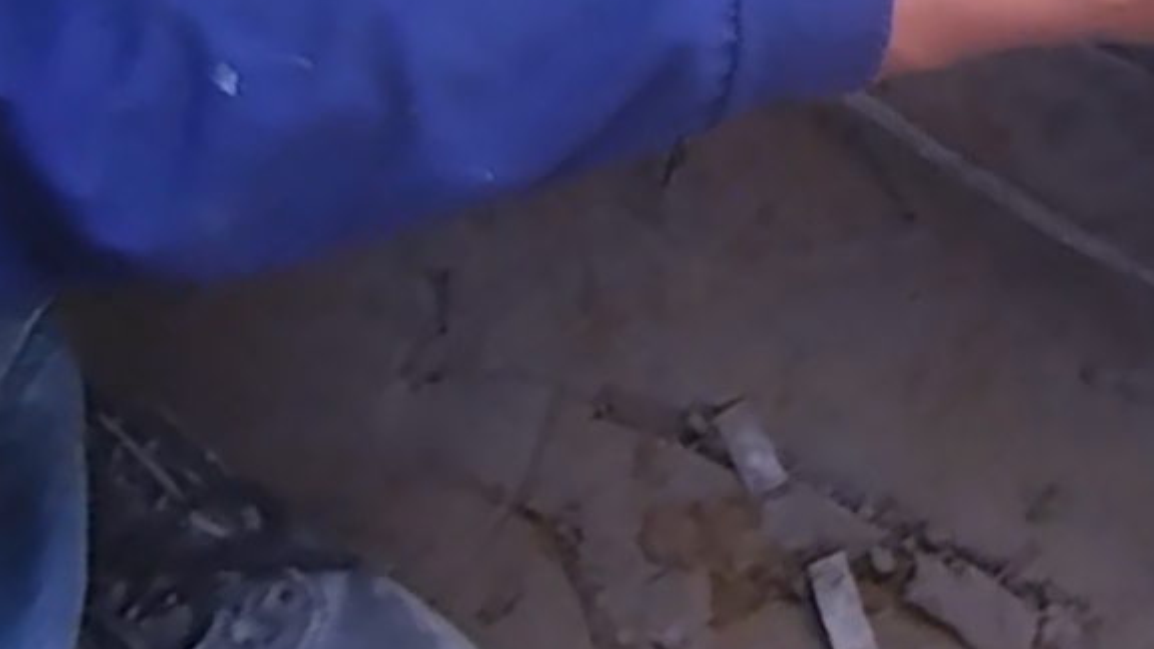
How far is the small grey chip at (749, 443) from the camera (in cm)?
59.8
